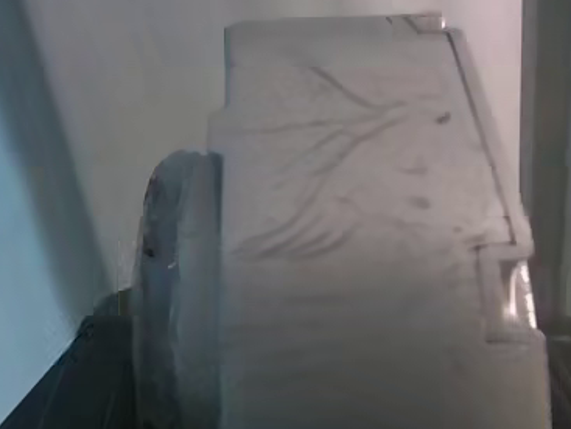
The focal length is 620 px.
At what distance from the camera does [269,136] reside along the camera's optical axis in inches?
2.88

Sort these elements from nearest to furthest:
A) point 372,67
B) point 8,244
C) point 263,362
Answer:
point 263,362 → point 372,67 → point 8,244

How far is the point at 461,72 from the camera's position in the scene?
8.0cm

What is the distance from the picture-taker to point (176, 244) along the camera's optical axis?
68 mm

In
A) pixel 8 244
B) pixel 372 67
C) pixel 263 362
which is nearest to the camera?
pixel 263 362

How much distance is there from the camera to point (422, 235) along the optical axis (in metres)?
0.066

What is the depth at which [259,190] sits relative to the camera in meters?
0.068

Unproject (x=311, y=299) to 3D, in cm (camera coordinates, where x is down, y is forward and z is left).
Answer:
(0.9, 6.2, -0.3)

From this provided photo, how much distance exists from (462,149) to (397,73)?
0.047 feet

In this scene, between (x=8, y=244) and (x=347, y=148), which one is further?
(x=8, y=244)

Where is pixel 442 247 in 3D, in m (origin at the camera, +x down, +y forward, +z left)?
(0.004, 0.065, -0.016)

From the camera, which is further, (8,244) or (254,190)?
(8,244)

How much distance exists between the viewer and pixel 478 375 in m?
0.061

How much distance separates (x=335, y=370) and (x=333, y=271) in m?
0.010

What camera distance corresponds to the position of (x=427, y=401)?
0.060m

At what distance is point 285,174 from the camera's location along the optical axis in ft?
0.227

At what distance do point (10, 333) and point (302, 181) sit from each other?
1.074 ft

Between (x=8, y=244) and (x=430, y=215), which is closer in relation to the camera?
(x=430, y=215)

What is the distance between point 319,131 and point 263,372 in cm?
2.9

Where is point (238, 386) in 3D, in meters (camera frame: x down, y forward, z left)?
(0.017, 0.060, 0.005)

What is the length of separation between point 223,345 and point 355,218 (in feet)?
0.064

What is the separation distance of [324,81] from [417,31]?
0.016 m

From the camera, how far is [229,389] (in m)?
0.060
